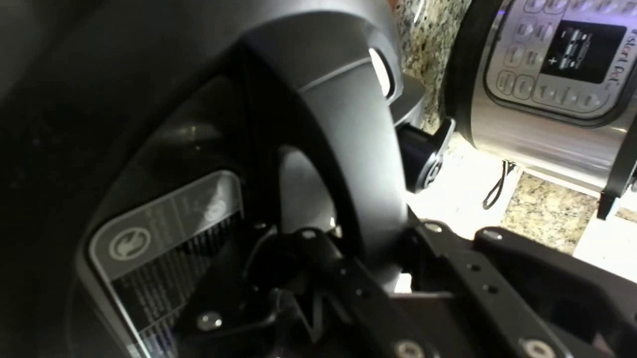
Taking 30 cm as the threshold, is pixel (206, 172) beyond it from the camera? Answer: no
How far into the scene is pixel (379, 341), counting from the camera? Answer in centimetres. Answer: 7.2
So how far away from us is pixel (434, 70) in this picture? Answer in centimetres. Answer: 38.9
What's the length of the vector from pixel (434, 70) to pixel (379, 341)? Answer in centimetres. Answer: 36.7
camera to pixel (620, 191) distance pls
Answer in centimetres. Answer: 33.8
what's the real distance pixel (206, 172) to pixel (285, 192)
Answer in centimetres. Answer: 3.1
